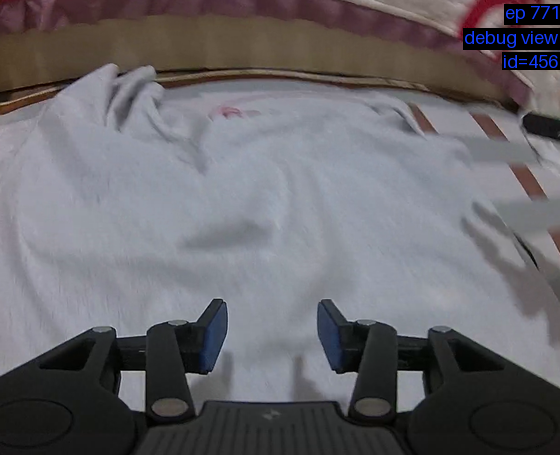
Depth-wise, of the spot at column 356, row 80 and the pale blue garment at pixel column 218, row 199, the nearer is the pale blue garment at pixel column 218, row 199.
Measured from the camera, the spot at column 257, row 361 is 23.2 centimeters away.
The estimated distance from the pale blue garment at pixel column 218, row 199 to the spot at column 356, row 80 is 32.7 centimeters.
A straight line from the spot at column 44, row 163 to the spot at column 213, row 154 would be 17.6 centimeters long.
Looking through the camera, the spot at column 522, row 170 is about 48.6 centimeters away.
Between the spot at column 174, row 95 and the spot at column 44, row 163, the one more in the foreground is the spot at column 44, row 163.
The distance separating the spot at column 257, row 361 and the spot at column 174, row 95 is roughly 31.9 centimeters.
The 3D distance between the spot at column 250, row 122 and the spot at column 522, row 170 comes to 46.5 centimeters.
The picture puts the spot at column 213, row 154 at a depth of 33.9 centimeters.
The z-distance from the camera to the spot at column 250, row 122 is 38.1 centimeters.
